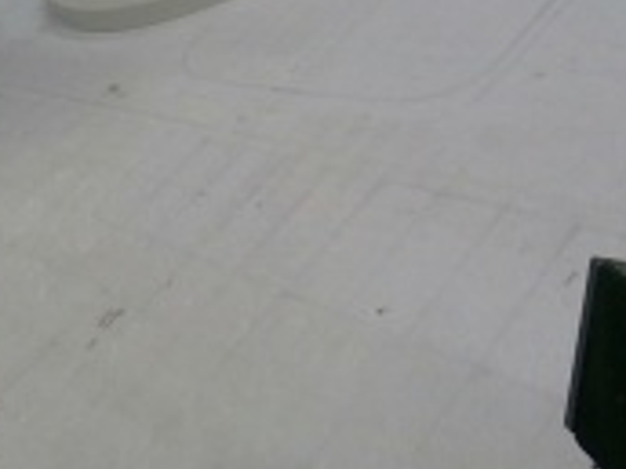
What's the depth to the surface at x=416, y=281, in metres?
0.21
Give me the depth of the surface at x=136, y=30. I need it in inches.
15
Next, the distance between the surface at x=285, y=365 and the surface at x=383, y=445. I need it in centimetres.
4
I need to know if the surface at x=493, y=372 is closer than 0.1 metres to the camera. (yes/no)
no
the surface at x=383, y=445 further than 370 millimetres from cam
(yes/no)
no
